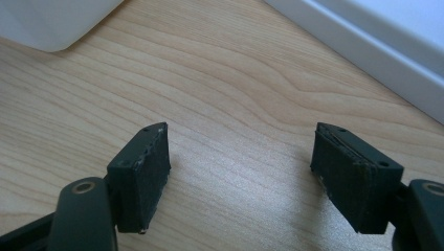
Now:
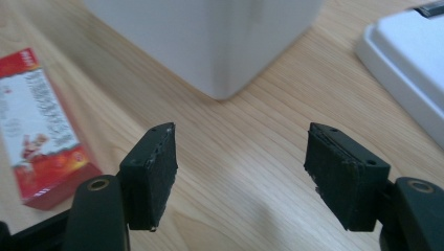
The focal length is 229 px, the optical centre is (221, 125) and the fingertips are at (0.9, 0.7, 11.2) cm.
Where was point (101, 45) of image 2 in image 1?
out of view
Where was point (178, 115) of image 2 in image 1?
[2, 84]
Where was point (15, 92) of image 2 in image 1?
out of view
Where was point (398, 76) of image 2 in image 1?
out of view
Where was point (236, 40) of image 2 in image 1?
out of view
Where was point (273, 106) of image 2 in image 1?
[136, 46]
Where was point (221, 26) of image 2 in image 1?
out of view
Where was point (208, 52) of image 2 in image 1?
out of view
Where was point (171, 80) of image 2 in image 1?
out of view
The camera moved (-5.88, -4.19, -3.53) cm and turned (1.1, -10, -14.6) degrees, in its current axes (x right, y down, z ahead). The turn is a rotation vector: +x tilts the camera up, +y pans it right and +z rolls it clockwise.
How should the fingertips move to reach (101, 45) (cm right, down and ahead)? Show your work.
Same point in image 1: out of view, so can't triangulate
Depth: about 23.4 cm
Right of the camera: about -12.5 cm
Down from the camera: about -8.3 cm
From the fingertips = (right, down, depth) - fingertips = (-12.5, -8.3, 23.4) - (0.9, 0.7, 11.2) = (-13.4, -9.0, 12.2) cm
Is that point where the fingertips would close? no
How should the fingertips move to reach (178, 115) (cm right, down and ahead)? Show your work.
Same point in image 1: (2, 84)
Lens distortion: small
Corrected for the turn = (2, 84) rotated by (-1.1, 10, 14.6) degrees = (82, 51)
Disparity in x = 82 - 178 = -96 px
Pixels from centre = 82 - 221 = -139 px
Depth = (focal length * move right - pixels from centre * move ahead) / disparity = (229 * (-5.88) - (-139) * (-3.53)) / (-96) = (-1346.52 - 490.67) / (-96) = -1837.19 / (-96) = 19.1 cm
Right of the camera = (x - centre x) * depth / focal length = (178 - 221) * 19.1 / 229 = -3.6 cm
Down from the camera = (y - centre y) * depth / focal length = (115 - 125) * 19.1 / 229 = -0.8 cm
From the fingertips = (right, down, depth) - fingertips = (-3.6, -0.8, 19.1) - (0.9, 0.7, 11.2) = (-4.5, -1.5, 7.9) cm
Is that point where the fingertips would close? no
